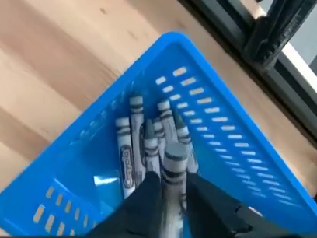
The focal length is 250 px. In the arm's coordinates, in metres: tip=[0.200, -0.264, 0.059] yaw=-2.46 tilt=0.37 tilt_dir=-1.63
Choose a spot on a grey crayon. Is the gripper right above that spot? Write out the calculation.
Grey crayon: at (172, 183)
Where the gripper would land: (149, 161)
Gap right in the image: about -0.007 m (as if seen from straight overhead; perspective puts the point's pixel right of the landing spot)
Gap up in the image: about 0.003 m
Image right, in the arm's axes = (cos(yaw), sin(yaw)) = (cos(-2.46), sin(-2.46)) = (-0.777, -0.630)
Image up, in the arm's axes = (-sin(yaw), cos(yaw)) = (0.630, -0.777)
Move = gap right * image right + gap up * image up = -0.007 * (-0.777, -0.630) + 0.003 * (0.630, -0.777) = (0.007, 0.002) m
Target = tip + move = (0.200, -0.264) + (0.007, 0.002) = (0.207, -0.262) m
Length of the move = sqrt(0.007^2 + 0.002^2) = 0.007 m
Lined up (within 0.02 m)? 0.007 < 0.02, so yes
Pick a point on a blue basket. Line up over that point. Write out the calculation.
Blue basket: at (234, 140)
Where the gripper would land: (149, 161)
Gap right in the image: about 0.048 m
Gap up in the image: about 0.014 m
Image right, in the arm's axes = (cos(yaw), sin(yaw)) = (cos(-2.46), sin(-2.46)) = (-0.777, -0.630)
Image up, in the arm's axes = (-sin(yaw), cos(yaw)) = (0.630, -0.777)
Move = gap right * image right + gap up * image up = 0.048 * (-0.777, -0.630) + 0.014 * (0.630, -0.777) = (-0.028, -0.041) m
Target = tip + move = (0.200, -0.264) + (-0.028, -0.041) = (0.172, -0.305) m
Length of the move = sqrt((-0.028)^2 + (-0.041)^2) = 0.050 m
Lined up before the move (within 0.02 m)? 0.050 >= 0.02, so no
